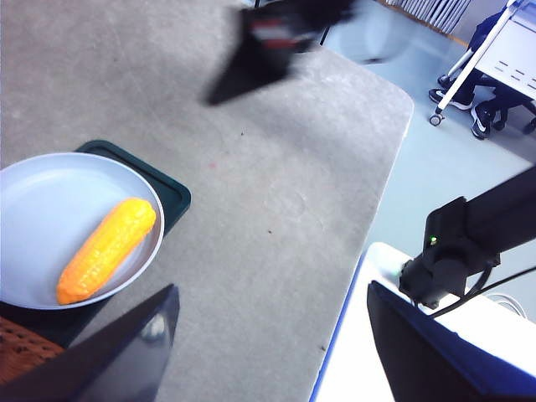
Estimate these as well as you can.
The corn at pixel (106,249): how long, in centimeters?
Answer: 13.6
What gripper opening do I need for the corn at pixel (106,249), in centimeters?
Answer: 4.3
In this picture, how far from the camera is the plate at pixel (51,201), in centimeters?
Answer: 45.6
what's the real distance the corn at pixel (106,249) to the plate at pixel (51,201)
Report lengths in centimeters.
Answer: 11.9
